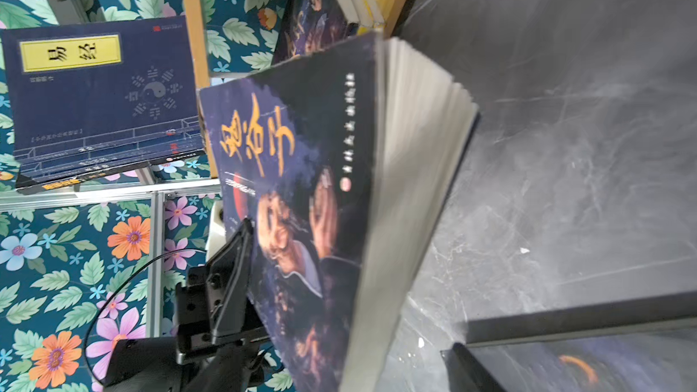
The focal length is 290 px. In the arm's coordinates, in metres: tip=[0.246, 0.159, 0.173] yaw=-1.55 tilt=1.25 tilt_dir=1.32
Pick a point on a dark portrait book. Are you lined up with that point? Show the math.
Dark portrait book: pixel (337, 135)
Going straight down, the gripper lands at: (636, 273)
Offset right in the picture: about -0.024 m
Offset up in the picture: about 0.067 m
Picture right, in the arm's axes = (cos(yaw), sin(yaw)) = (cos(-1.55), sin(-1.55)) = (0.021, -1.000)
Picture up, in the arm's axes = (-sin(yaw), cos(yaw)) = (1.000, 0.021)
Move = offset right * picture right + offset up * picture up = -0.024 * (0.021, -1.000) + 0.067 * (1.000, 0.021) = (0.066, 0.025) m
Goal = tip + move = (0.246, 0.159) + (0.066, 0.025) = (0.312, 0.184) m
Distance to move = sqrt(0.066^2 + 0.025^2) = 0.071 m
Lined up (within 0.02 m)? 0.071 >= 0.02, so no
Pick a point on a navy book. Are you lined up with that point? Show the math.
Navy book: pixel (99, 80)
Going straight down, the gripper lands at: (636, 273)
Offset right in the picture: about -0.319 m
Offset up in the picture: about 0.117 m
Picture right, in the arm's axes = (cos(yaw), sin(yaw)) = (cos(-1.55), sin(-1.55)) = (0.021, -1.000)
Picture up, in the arm's axes = (-sin(yaw), cos(yaw)) = (1.000, 0.021)
Move = offset right * picture right + offset up * picture up = -0.319 * (0.021, -1.000) + 0.117 * (1.000, 0.021) = (0.110, 0.321) m
Goal = tip + move = (0.246, 0.159) + (0.110, 0.321) = (0.356, 0.480) m
Distance to move = sqrt(0.110^2 + 0.321^2) = 0.339 m
Lined up (within 0.02 m)? 0.339 >= 0.02, so no
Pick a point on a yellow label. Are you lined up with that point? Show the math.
Yellow label: pixel (82, 51)
Going straight down, the gripper lands at: (636, 273)
Offset right in the picture: about -0.334 m
Offset up in the picture: about 0.145 m
Picture right, in the arm's axes = (cos(yaw), sin(yaw)) = (cos(-1.55), sin(-1.55)) = (0.021, -1.000)
Picture up, in the arm's axes = (-sin(yaw), cos(yaw)) = (1.000, 0.021)
Move = offset right * picture right + offset up * picture up = -0.334 * (0.021, -1.000) + 0.145 * (1.000, 0.021) = (0.138, 0.337) m
Goal = tip + move = (0.246, 0.159) + (0.138, 0.337) = (0.384, 0.496) m
Distance to move = sqrt(0.138^2 + 0.337^2) = 0.364 m
Lined up (within 0.02 m)? 0.364 >= 0.02, so no
